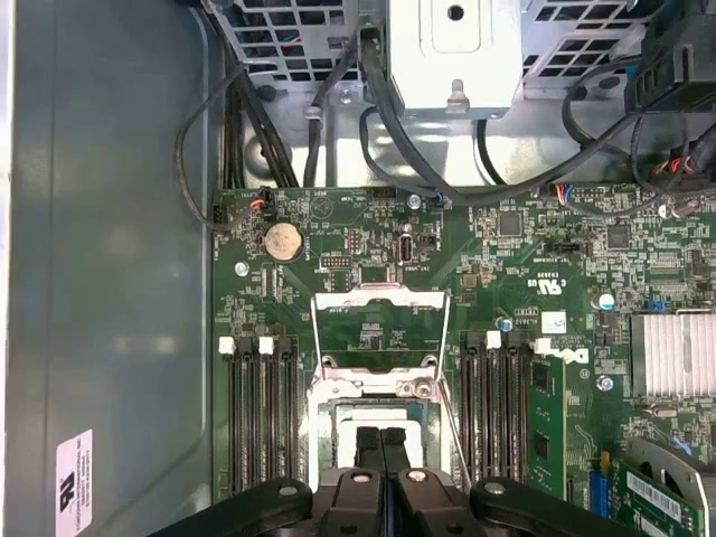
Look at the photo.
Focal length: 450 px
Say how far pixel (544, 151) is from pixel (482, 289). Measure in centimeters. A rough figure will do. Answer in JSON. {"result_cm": 9}
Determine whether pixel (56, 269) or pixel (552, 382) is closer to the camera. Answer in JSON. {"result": "pixel (56, 269)"}
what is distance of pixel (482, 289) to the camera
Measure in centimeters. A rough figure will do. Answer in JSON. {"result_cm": 24}
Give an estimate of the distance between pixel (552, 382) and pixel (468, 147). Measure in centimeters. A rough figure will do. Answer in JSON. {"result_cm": 13}
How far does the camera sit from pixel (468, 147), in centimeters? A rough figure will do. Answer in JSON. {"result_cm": 25}
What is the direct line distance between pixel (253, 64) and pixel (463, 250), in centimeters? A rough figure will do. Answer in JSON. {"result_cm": 15}
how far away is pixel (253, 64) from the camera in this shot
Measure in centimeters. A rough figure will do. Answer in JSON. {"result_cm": 23}
